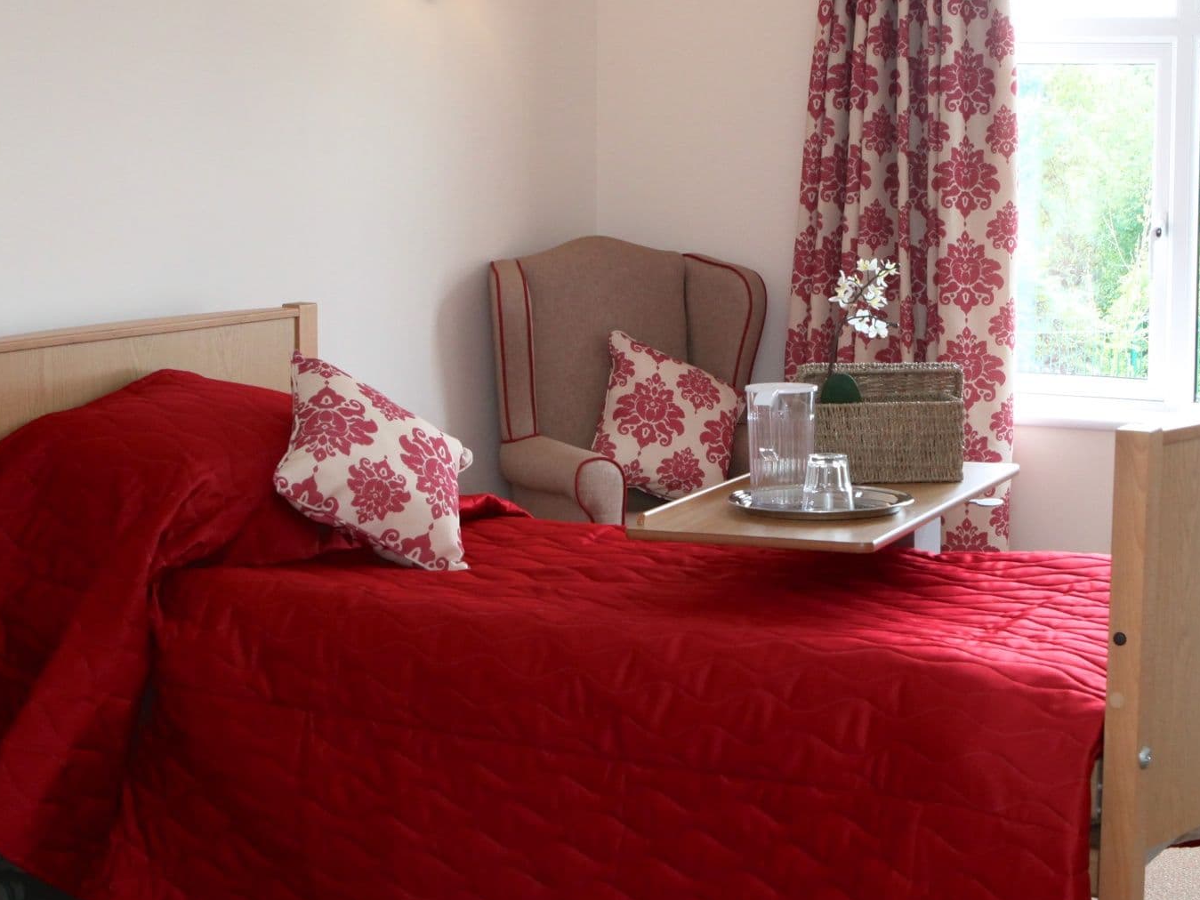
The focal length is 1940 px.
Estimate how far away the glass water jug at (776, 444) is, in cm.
312.5
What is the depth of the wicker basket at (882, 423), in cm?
334.4
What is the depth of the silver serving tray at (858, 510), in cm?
305.7
